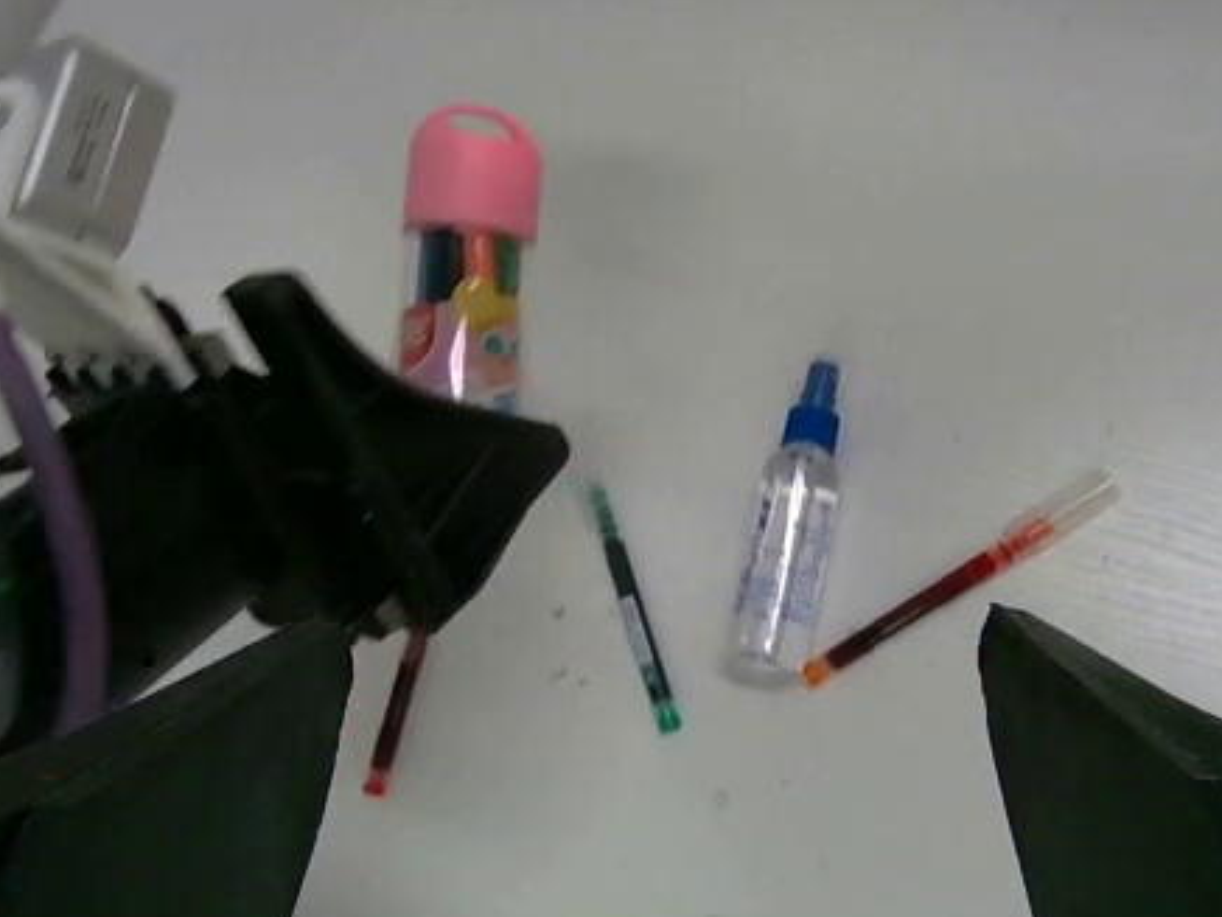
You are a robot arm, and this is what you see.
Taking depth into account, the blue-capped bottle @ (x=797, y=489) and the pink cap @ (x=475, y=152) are 18.0 cm apart.
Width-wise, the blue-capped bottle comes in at 3.1 cm.
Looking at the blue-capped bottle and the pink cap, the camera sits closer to the pink cap.
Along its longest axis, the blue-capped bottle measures 13.3 cm.
